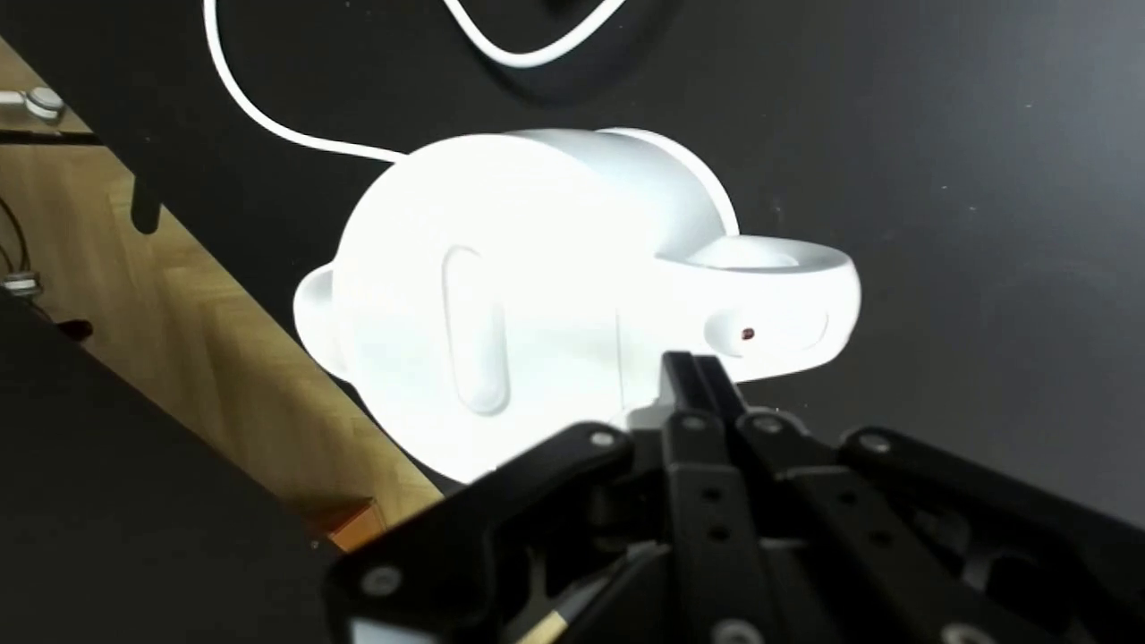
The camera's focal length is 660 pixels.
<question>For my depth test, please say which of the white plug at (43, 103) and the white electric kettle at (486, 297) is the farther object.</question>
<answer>That's the white plug.</answer>
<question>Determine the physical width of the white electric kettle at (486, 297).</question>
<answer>Something like 9.4 centimeters.</answer>
